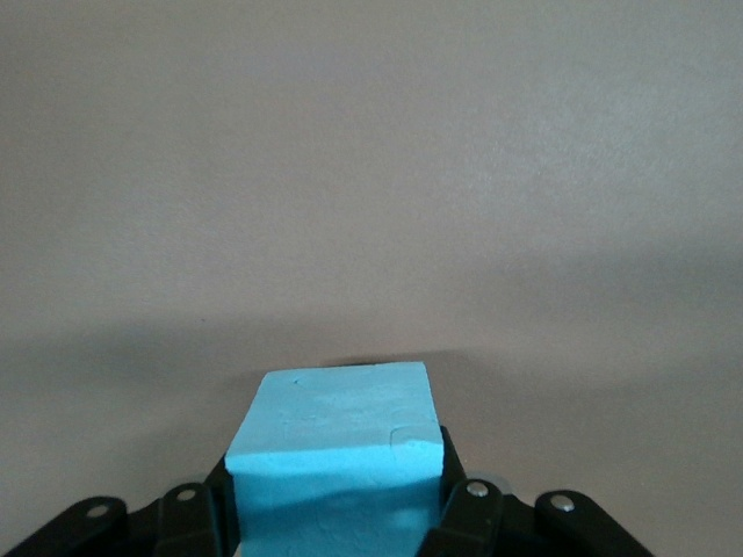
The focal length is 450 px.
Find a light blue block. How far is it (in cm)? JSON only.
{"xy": [333, 458], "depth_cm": 11.5}
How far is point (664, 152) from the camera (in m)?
0.20
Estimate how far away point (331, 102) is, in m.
0.20
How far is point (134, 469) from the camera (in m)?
0.22
